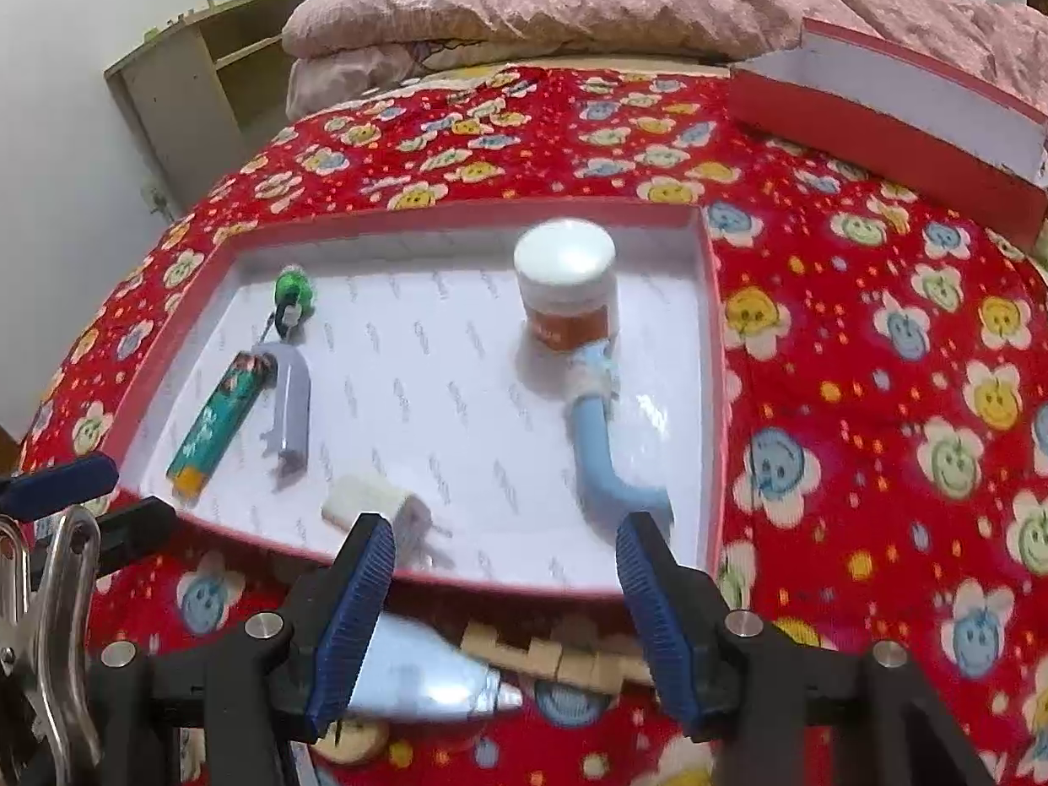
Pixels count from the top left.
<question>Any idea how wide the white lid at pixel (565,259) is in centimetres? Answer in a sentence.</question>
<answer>The true width of the white lid at pixel (565,259) is 3.9 cm.</answer>
